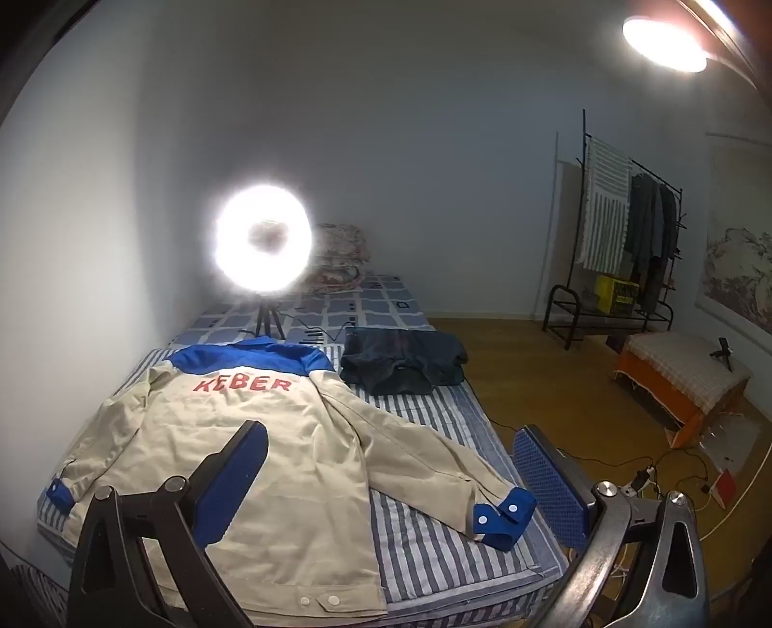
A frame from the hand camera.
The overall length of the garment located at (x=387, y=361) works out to 30 cm.
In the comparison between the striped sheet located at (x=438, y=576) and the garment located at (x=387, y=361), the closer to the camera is the striped sheet.
